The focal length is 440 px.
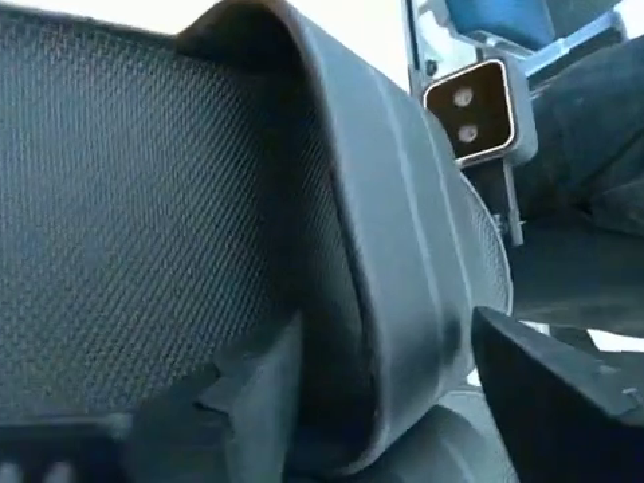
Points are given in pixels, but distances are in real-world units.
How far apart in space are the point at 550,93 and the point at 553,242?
0.232 meters

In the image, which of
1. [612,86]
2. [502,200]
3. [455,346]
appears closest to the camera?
[455,346]

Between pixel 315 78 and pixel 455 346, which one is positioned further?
pixel 455 346

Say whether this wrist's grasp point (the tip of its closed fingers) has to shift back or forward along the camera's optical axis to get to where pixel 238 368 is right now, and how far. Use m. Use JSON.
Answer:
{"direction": "back", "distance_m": 0.036}

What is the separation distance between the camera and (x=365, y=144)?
0.345 feet

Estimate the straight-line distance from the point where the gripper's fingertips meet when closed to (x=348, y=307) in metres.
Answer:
0.011

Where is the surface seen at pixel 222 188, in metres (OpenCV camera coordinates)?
(-0.028, -0.015, 0.123)

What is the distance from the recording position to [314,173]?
0.122m

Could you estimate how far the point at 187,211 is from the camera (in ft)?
0.387

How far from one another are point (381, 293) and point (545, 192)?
0.664 metres

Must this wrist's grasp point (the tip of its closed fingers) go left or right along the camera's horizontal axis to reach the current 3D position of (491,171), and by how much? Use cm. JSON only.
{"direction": "right", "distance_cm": 6.2}

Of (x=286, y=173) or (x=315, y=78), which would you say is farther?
(x=286, y=173)

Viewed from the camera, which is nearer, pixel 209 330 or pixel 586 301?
pixel 209 330

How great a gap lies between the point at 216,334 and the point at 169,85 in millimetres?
68

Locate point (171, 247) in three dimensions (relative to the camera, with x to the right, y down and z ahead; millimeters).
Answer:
(-39, 2, 115)

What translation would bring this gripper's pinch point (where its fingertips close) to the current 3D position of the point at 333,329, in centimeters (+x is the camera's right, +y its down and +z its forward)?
(-1.3, 0.3, 0.5)

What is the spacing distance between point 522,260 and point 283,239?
66.1 centimetres

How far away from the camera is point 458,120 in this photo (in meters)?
0.197

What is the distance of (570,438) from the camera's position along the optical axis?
64 mm

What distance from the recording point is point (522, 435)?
0.257ft

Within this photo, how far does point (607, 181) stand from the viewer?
0.596 metres

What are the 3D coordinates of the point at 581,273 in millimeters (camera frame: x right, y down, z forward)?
(386, 47, 621)

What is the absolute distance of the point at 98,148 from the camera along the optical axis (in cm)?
10.9

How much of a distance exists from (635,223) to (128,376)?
66.3 cm

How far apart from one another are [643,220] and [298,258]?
0.620 m

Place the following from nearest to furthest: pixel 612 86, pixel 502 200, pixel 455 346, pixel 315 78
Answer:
pixel 315 78
pixel 455 346
pixel 502 200
pixel 612 86

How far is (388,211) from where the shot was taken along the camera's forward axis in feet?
0.355
